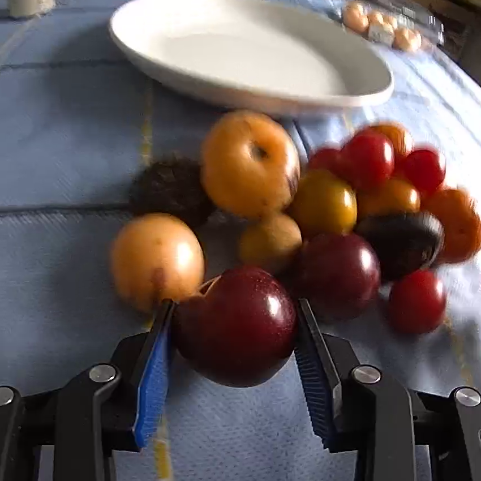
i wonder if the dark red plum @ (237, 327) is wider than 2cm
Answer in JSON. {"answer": true}
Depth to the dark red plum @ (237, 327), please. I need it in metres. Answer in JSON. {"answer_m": 0.100}
